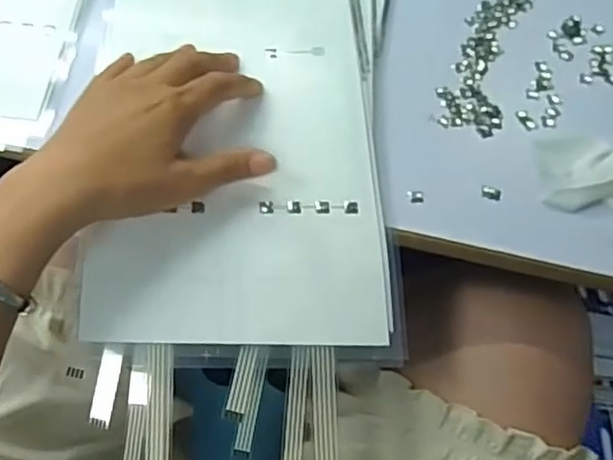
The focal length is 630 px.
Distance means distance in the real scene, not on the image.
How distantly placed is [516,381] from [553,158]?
0.455 ft

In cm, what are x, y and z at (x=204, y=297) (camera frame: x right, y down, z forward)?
(-5.8, 3.8, 34.9)

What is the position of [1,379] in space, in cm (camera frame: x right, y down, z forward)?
(-20.1, 9.9, 38.5)

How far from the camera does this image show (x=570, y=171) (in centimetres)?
41.1

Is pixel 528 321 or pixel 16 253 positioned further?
pixel 528 321

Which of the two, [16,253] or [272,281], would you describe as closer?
[16,253]

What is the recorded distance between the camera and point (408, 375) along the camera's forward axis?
436mm

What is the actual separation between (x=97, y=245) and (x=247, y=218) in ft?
0.294

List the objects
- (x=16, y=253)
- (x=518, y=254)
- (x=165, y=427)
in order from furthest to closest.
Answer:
(x=518, y=254)
(x=165, y=427)
(x=16, y=253)

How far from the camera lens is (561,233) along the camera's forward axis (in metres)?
0.393

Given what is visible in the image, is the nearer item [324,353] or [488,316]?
[324,353]

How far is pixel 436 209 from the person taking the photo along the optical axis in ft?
1.286

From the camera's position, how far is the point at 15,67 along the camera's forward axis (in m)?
0.397

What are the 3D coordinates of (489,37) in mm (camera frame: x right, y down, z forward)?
(122, -134, 463)

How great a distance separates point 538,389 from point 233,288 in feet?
0.661

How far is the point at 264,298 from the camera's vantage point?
1.167ft

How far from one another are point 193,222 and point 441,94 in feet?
0.622

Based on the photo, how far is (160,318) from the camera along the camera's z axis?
1.119 feet

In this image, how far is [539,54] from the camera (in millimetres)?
461

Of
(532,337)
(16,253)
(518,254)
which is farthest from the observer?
(532,337)

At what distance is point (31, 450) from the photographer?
0.382 meters

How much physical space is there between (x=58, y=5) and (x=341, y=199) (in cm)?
25.0

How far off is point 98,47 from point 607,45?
13.63 inches
